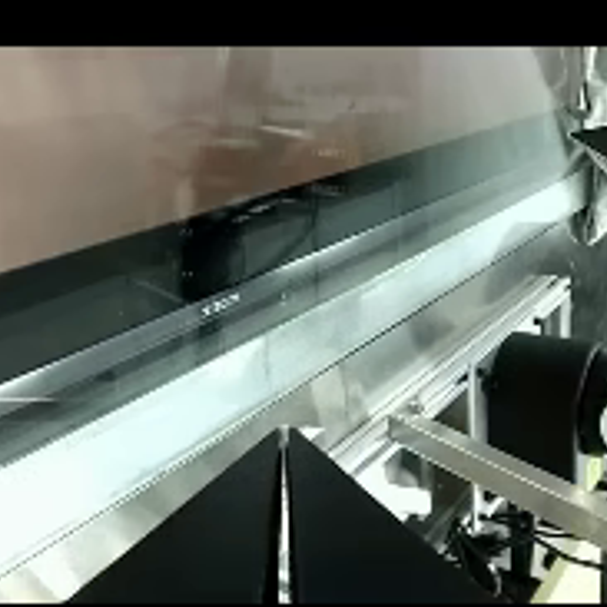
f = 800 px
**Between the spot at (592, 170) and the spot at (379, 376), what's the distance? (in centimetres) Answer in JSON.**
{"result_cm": 45.5}

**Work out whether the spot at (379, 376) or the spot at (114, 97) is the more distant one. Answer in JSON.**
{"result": "spot at (379, 376)"}

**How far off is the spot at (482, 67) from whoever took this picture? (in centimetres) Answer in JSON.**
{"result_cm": 60.8}

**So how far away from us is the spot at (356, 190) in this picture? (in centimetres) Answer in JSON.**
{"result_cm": 48.3}

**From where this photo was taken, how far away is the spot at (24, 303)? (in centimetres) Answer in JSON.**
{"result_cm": 29.7}

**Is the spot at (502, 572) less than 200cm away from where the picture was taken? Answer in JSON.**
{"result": true}

